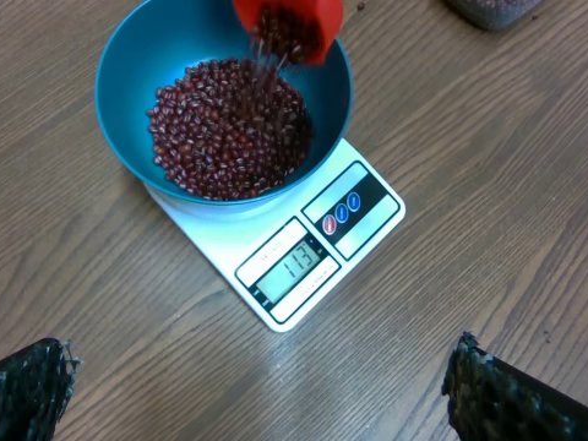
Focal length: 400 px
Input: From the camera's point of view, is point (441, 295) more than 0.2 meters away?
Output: Yes.
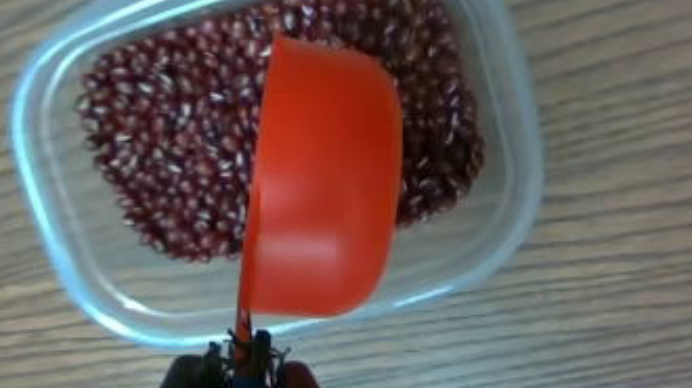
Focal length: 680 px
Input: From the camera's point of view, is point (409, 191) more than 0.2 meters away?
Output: Yes.
